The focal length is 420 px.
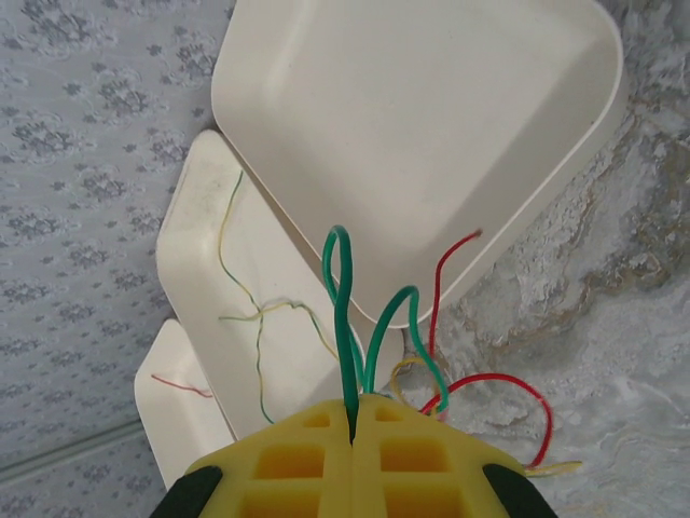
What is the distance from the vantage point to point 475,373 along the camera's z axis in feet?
1.220

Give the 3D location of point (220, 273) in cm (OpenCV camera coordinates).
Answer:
(-18.9, 2.1, 63.2)

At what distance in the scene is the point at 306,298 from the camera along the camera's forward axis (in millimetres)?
507

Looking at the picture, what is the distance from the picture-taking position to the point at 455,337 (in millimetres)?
382

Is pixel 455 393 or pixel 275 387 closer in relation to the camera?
pixel 455 393

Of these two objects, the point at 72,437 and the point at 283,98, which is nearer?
the point at 283,98

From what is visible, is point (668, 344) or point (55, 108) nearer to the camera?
point (668, 344)

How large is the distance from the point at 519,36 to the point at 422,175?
0.430 feet

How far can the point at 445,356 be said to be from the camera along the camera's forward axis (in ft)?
1.281

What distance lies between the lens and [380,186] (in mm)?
418

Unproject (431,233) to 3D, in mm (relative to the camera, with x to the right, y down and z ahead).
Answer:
(78, -24, 384)

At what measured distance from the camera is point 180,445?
27.76 inches

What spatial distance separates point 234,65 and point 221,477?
481mm

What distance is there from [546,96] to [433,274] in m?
0.165

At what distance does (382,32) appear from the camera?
15.76 inches

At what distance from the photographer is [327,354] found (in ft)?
1.616

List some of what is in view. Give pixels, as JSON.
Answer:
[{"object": "looped green cable", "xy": [339, 283]}]

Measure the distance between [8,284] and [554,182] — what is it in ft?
1.995
